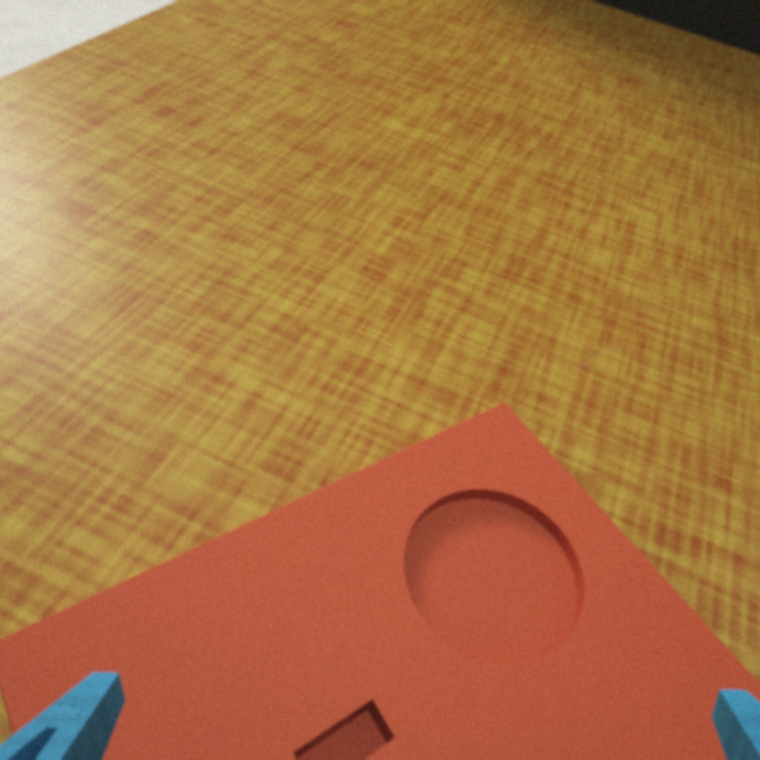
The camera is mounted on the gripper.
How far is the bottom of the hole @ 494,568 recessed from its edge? About 5 mm
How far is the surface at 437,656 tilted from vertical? About 90°
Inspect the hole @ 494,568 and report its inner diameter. About 47 mm
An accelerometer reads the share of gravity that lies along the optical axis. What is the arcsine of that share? About 48°
